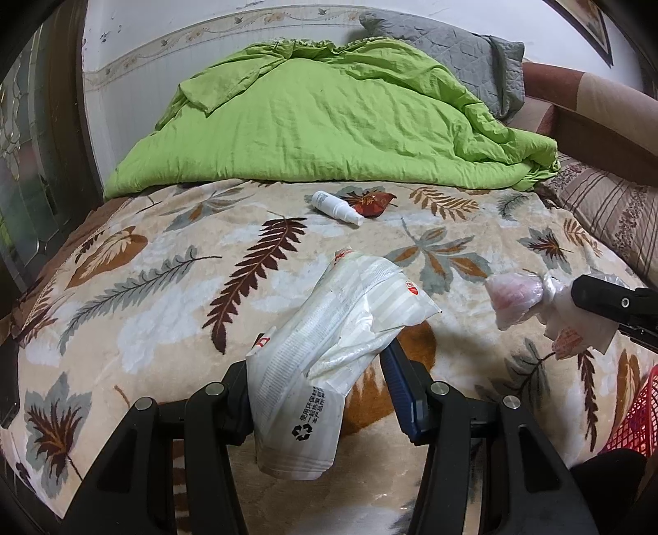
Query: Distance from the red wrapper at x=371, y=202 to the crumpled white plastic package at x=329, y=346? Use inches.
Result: Somewhere around 11.6 inches.
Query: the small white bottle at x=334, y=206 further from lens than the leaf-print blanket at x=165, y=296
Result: Yes
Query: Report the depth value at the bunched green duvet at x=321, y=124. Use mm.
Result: 506 millimeters.
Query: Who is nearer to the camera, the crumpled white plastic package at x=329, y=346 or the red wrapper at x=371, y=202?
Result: The crumpled white plastic package is in front.
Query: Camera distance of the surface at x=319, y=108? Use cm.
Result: About 51.1 centimeters.
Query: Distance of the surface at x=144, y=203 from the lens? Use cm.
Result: Approximately 43.6 centimeters.
